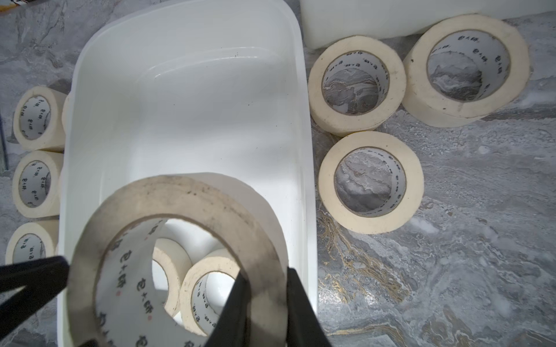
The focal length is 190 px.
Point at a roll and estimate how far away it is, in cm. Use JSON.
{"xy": [472, 47], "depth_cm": 24.5}
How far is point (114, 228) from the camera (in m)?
0.087
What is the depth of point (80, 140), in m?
0.287
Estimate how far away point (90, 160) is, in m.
0.298
